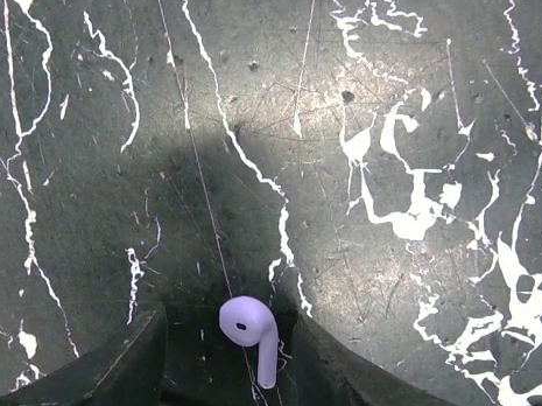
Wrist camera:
Question: What's the distance between the gripper's fingertips and the lavender earbud at (247, 321)? Use inches.
Answer: 0.3

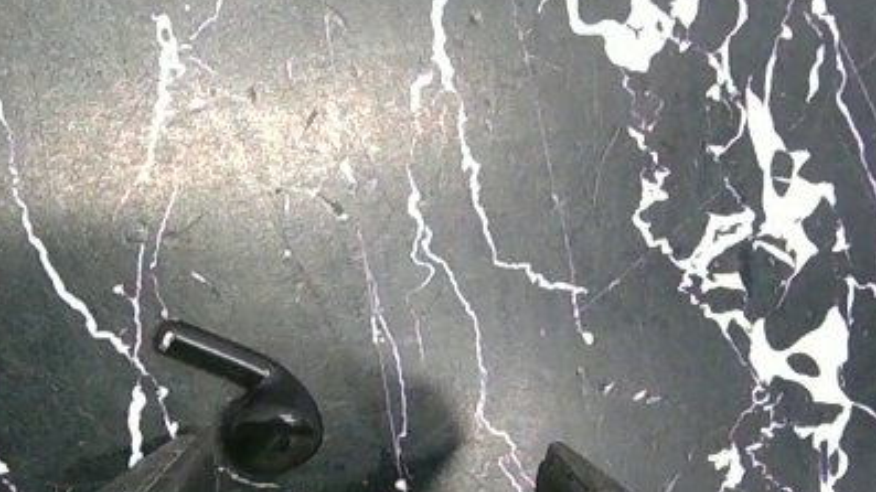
Question: What's the distance between the gripper's fingertips and the small glossy black earbud at (272, 426)? Use inches.
Answer: 0.7

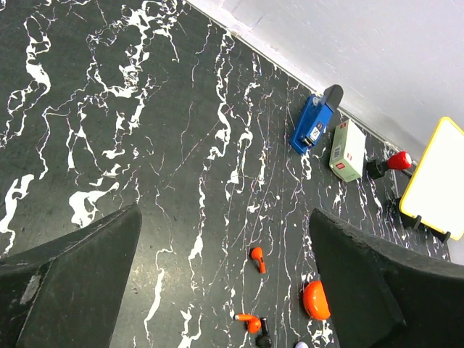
Question: What's the distance between the gripper's fingertips and the white box at (346, 155)? Use inches.
Answer: 16.0

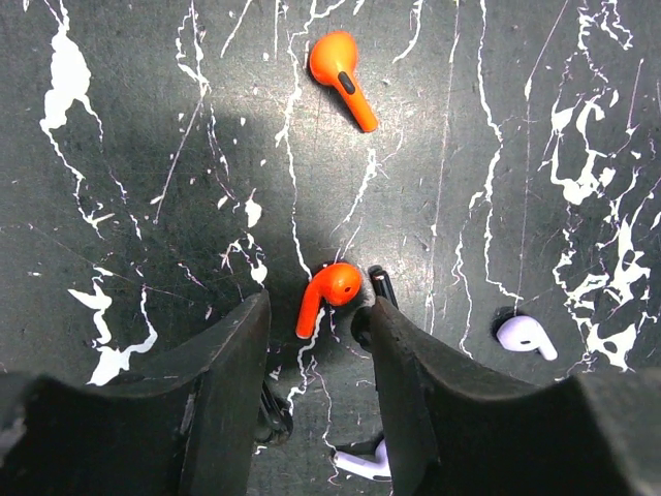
Question: What's the distance between the gripper's fingertips and the red earbud at (336, 283)? Use inches.
Answer: 0.5

